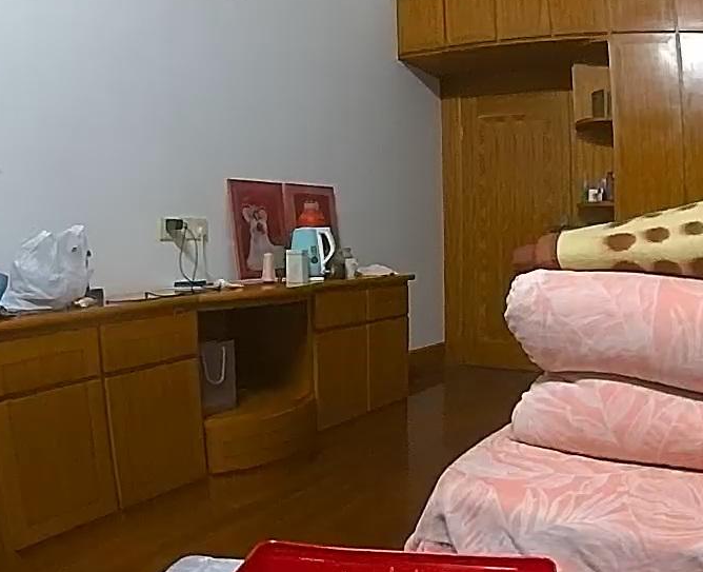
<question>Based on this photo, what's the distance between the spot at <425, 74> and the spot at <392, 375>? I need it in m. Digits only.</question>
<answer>2.25</answer>
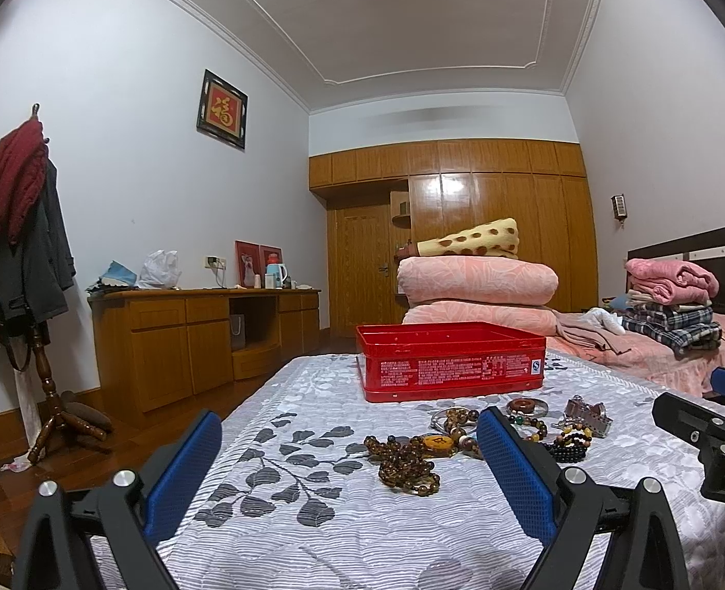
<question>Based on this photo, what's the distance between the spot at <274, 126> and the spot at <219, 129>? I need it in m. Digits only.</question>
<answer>1.02</answer>
